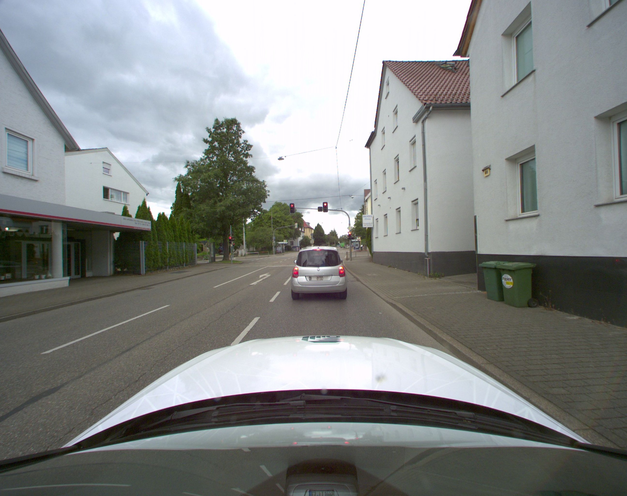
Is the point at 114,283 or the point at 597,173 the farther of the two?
the point at 114,283

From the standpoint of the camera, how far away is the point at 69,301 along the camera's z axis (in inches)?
303

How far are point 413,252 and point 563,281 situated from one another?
701 centimetres

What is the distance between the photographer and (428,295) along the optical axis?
21.7 ft

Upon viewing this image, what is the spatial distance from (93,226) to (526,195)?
1810 centimetres

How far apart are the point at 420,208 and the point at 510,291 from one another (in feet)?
20.4

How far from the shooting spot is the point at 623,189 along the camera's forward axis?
156 inches

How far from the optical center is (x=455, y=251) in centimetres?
984

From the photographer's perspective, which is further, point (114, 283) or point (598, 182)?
point (114, 283)

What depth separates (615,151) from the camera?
3.98 m

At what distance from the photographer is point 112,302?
25.4ft

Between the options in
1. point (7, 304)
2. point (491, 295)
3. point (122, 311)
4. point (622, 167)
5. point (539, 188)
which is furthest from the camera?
point (7, 304)

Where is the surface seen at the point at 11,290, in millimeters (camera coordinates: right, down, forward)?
(-10992, 1565, 8401)

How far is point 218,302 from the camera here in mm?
6718

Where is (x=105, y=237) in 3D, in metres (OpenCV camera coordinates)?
(-13.38, -0.56, 14.77)

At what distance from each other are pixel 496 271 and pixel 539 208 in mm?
1554

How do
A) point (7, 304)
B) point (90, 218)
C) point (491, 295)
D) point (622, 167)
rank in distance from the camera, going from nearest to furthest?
point (622, 167) < point (491, 295) < point (7, 304) < point (90, 218)

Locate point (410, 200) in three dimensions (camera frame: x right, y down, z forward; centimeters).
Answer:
(464, -229, 1178)

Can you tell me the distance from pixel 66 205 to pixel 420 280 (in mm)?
15538

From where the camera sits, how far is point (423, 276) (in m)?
10.1

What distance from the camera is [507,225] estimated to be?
5790 mm

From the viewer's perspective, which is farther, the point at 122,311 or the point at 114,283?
the point at 114,283

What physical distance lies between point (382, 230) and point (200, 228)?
1853 cm
